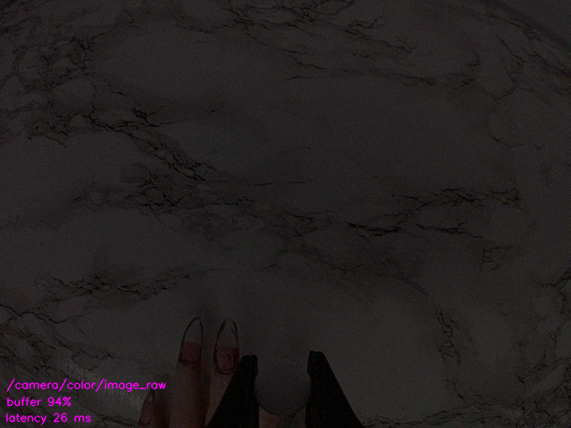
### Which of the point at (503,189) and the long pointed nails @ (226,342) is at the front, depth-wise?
The long pointed nails @ (226,342)

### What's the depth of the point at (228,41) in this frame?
180 millimeters

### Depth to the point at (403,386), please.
151 millimeters

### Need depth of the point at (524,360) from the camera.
149 millimeters

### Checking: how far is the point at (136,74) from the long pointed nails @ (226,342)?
176 millimeters

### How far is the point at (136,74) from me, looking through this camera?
180 millimeters

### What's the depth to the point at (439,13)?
181 millimeters

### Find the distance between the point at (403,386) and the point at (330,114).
167 millimeters

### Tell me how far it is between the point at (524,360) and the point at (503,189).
121 millimeters

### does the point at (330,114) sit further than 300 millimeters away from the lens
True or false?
False

